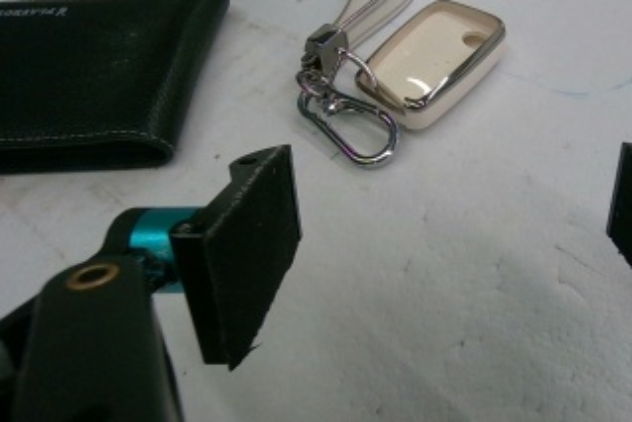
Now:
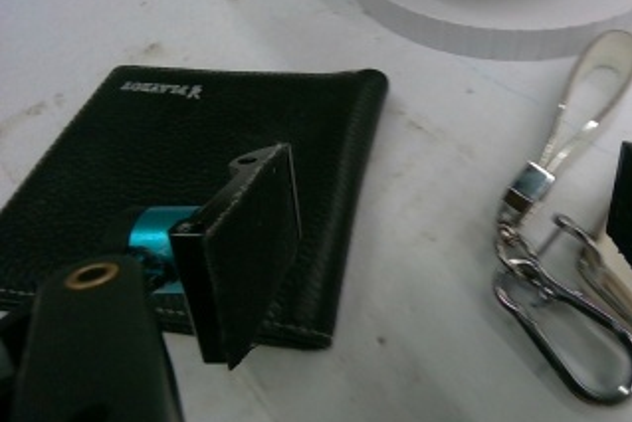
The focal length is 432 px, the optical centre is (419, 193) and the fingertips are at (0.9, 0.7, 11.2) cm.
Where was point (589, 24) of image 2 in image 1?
out of view
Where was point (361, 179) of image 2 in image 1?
[202, 54]
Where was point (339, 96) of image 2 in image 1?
out of view
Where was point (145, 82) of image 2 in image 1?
[16, 9]
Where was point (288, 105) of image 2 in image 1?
[140, 11]
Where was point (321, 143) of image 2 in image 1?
[167, 29]
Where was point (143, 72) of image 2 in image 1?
[14, 3]
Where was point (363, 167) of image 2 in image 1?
[206, 51]
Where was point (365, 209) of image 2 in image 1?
[208, 80]
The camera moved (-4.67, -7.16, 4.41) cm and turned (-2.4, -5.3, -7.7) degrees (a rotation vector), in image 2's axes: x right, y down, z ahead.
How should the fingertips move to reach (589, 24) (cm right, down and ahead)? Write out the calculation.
In image 1: out of view, so can't triangulate
Estimated depth ≈ 17.4 cm
Right of the camera = (x − centre x) × depth / focal length = (589 − 419) × 17.4 / 432 = 6.8 cm
Down from the camera = (y − centre y) × depth / focal length = (24 − 193) × 17.4 / 432 = -6.8 cm
Offset = (right, down, depth) − fingertips = (6.8, -6.8, 17.4) − (0.9, 0.7, 11.2) = (5.9, -7.5, 6.2) cm
Between the fingers? no
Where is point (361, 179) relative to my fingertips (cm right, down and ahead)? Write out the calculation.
In image 1: (202, 54)
Lens distortion: small
With the camera's turn undone = (202, 54) rotated by (2.4, 5.3, 7.7) degrees = (268, 15)
Parallax in y = 15 − 179 = -164 px
Pixels from centre = 15 − 193 = -178 px
Depth = (focal length × move down − pixels from centre × move ahead) / parallax = (432 × (-7.16) − (-178) × 4.41) / (-164) = (-3093.12 − (-784.98)) / (-164) = -2308.14 / (-164) = 14.1 cm
Right of the camera = (x − centre x) × depth / focal length = (361 − 419) × 14.1 / 432 = -1.9 cm
Down from the camera = (y − centre y) × depth / focal length = (179 − 193) × 14.1 / 432 = -0.5 cm
Offset = (right, down, depth) − fingertips = (-1.9, -0.5, 14.1) − (0.9, 0.7, 11.2) = (-2.8, -1.2, 2.9) cm
Between the fingers? no
